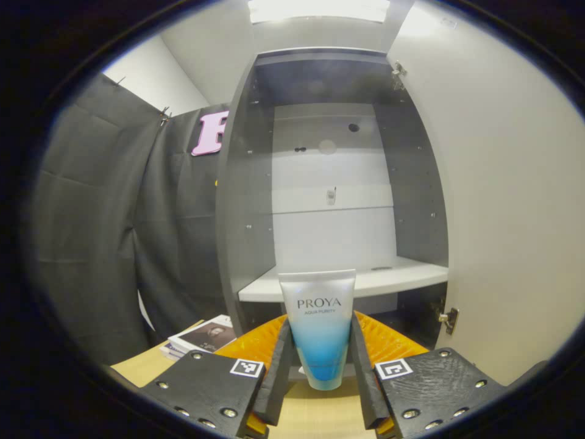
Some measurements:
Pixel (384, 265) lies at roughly 430 millimetres from the camera.
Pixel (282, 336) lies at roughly 105 millimetres from the camera.
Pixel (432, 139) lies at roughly 276 millimetres from the camera.
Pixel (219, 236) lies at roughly 273 millimetres from the camera.
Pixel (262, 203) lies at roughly 493 millimetres from the camera.
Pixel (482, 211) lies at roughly 171 millimetres from the camera.
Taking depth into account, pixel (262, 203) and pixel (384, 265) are 356 millimetres apart.
